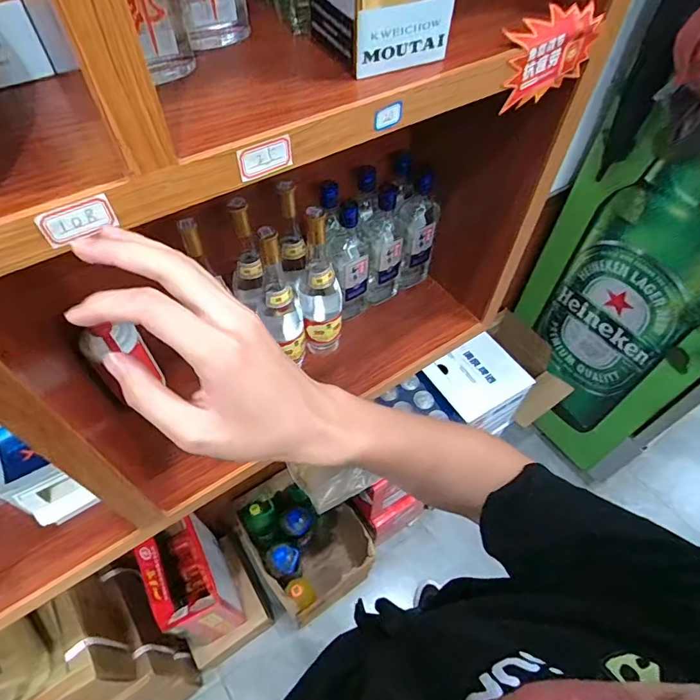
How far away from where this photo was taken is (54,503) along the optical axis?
59.0cm

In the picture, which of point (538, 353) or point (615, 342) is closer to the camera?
point (615, 342)

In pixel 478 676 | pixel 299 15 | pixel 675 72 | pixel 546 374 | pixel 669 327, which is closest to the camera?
pixel 478 676

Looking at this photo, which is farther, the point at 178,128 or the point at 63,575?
the point at 63,575

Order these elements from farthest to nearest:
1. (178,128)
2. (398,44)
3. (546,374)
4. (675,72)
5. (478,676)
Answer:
1. (546,374)
2. (675,72)
3. (398,44)
4. (178,128)
5. (478,676)

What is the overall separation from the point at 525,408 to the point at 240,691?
133.1 cm

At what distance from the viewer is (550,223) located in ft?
4.38

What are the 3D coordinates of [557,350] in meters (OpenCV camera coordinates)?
(0.695, 0.003, 1.526)

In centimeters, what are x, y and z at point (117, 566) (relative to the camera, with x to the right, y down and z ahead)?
(-58.2, 54.0, 114.0)

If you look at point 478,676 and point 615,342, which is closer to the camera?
point 478,676

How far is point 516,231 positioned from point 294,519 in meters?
1.05

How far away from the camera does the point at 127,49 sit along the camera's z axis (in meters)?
0.24

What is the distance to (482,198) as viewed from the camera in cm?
71.0

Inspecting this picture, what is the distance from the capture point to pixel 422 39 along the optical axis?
374mm

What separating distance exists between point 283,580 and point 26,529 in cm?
85.0

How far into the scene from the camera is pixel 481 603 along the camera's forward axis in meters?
0.34

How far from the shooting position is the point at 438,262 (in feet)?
2.86

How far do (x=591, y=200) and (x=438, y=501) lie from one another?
3.543ft

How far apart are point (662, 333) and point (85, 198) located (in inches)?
54.27

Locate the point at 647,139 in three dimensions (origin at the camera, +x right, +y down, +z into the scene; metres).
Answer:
(0.626, -0.442, 0.960)

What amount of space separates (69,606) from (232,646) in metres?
0.58

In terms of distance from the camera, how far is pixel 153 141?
0.28 m

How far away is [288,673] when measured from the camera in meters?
1.36
